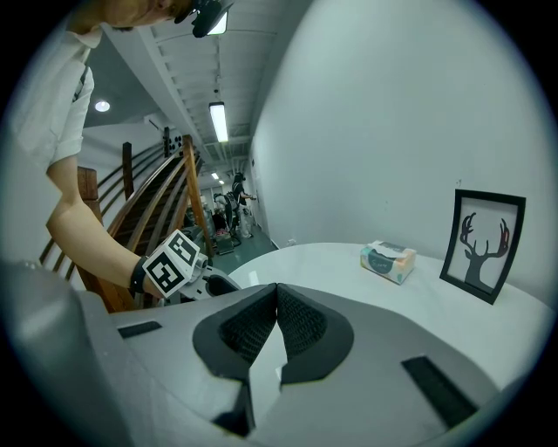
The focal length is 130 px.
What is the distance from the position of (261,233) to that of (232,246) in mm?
1136

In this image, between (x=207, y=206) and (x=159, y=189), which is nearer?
(x=159, y=189)

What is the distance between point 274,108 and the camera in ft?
3.764

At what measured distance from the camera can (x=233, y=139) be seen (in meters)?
2.563

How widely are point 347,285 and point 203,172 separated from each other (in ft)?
15.788

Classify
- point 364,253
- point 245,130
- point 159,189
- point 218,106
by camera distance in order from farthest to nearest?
point 245,130 > point 218,106 > point 159,189 > point 364,253

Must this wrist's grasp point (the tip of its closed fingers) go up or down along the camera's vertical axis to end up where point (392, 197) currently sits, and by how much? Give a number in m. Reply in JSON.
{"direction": "up", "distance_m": 0.129}

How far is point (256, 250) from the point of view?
2.532 metres

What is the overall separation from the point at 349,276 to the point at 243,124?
3.147m

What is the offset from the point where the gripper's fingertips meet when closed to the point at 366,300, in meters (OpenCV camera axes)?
(0.186, 0.109, 0.104)

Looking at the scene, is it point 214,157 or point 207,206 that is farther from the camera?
point 214,157

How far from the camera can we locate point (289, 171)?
1.190 m

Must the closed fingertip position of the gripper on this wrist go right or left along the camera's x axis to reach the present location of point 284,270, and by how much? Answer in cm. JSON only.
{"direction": "right", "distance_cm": 3.0}

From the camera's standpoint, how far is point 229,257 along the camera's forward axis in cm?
236.8

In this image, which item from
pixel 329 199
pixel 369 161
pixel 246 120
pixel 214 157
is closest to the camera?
pixel 369 161

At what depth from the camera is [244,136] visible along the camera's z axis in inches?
102.22

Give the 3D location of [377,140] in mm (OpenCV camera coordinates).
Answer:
(359, -283, 365)

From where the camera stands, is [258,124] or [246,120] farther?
[246,120]

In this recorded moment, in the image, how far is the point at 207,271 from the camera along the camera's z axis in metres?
0.243

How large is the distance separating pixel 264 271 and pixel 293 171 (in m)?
0.933

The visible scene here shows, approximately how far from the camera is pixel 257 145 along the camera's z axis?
2.156 meters

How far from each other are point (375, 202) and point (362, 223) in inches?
4.66

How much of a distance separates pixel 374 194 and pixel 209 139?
347.7 cm

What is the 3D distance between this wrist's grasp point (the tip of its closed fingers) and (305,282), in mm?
244

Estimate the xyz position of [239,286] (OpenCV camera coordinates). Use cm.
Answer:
(-8.5, 15.1, 27.3)

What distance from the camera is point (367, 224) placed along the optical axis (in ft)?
1.638

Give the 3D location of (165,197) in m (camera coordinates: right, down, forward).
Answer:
(-1.343, -0.264, 1.293)
